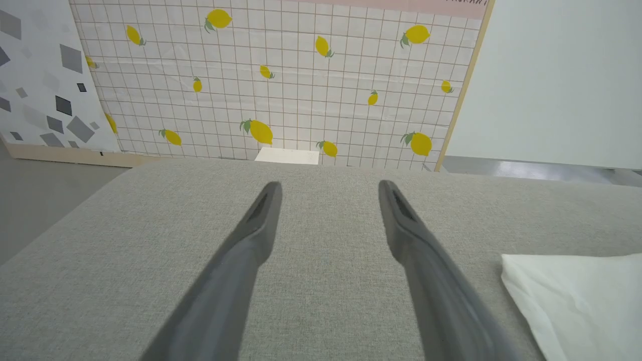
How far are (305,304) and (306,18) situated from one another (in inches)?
28.70

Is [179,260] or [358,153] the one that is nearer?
[179,260]

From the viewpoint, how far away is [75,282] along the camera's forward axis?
20.8 cm

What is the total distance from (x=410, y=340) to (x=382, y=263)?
0.224 ft

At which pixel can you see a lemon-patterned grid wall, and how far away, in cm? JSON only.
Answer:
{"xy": [281, 74], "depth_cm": 77.1}

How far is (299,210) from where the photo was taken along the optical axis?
29.9cm

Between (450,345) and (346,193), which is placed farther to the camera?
(346,193)

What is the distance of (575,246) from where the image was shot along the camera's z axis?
0.269m

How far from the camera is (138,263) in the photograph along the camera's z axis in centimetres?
22.8

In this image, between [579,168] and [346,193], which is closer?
[346,193]

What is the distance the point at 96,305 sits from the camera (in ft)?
0.631

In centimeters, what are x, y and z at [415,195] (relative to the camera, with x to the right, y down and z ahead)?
(13.1, 3.1, 33.8)

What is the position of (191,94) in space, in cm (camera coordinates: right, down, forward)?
(-42.0, -25.9, 81.4)

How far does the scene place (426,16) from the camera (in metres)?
0.674

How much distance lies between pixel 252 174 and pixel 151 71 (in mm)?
678

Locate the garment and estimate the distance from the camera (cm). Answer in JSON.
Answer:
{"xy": [576, 295], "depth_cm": 21.2}

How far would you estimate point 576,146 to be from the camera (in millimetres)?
1034

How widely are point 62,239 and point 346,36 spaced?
0.741 meters

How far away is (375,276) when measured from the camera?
8.83 inches
